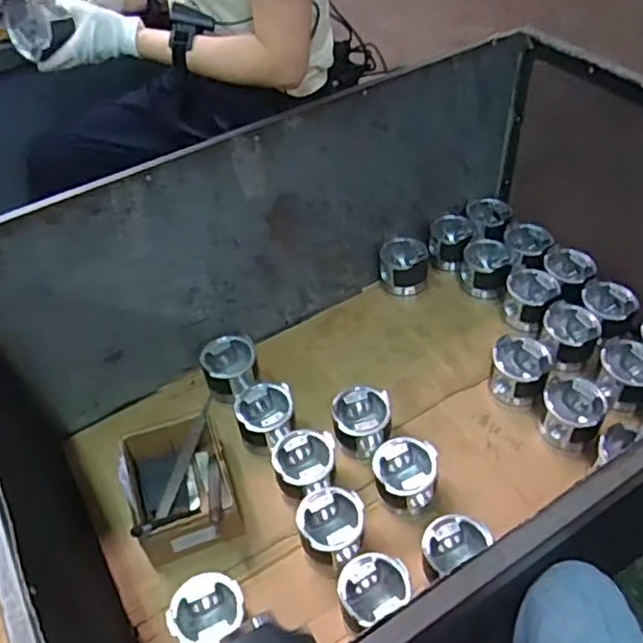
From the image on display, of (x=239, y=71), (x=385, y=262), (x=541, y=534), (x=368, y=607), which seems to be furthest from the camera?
(x=385, y=262)

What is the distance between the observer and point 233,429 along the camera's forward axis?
3.609 feet

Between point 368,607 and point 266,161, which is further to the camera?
point 266,161

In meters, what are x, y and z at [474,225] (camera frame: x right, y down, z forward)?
(0.316, -0.200, 1.313)

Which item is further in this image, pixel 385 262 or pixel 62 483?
pixel 385 262

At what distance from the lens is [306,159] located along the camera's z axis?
1.051 metres

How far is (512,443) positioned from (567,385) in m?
0.133

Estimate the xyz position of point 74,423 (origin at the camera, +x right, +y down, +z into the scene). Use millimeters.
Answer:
(-434, 180, 1114)

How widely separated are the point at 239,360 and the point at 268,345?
139 millimetres

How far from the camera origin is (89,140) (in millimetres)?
1273

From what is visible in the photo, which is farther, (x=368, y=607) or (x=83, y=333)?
(x=83, y=333)

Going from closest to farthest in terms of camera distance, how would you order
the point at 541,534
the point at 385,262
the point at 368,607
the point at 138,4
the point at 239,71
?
1. the point at 541,534
2. the point at 368,607
3. the point at 239,71
4. the point at 138,4
5. the point at 385,262

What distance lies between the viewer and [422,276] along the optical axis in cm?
130.4

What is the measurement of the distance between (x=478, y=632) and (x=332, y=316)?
2.061 ft

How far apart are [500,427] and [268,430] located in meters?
0.400

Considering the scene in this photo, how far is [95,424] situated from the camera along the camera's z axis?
1.149 m

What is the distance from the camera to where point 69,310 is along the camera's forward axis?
3.175ft

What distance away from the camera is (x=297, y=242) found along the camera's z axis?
116.4cm

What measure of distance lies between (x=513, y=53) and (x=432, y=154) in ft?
0.749

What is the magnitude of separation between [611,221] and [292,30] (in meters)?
0.860

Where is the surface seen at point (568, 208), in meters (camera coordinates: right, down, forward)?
(0.589, -0.270, 1.512)

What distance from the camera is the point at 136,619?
0.950 metres

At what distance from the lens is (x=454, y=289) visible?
1311 mm
